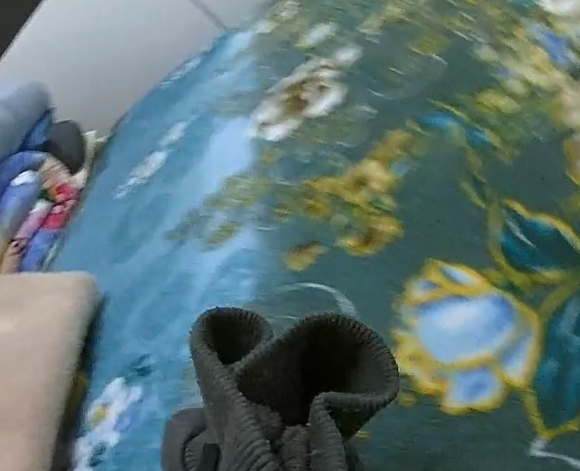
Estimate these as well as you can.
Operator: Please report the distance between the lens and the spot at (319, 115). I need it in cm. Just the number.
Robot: 43.4
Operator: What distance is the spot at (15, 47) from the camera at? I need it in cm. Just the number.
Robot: 139.5
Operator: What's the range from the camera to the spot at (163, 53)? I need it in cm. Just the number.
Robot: 149.7
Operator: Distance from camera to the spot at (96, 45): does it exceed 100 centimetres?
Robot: yes
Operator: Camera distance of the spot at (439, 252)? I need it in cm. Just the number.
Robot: 23.1
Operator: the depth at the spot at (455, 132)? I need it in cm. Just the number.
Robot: 28.6
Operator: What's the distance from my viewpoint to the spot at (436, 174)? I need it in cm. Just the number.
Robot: 27.2
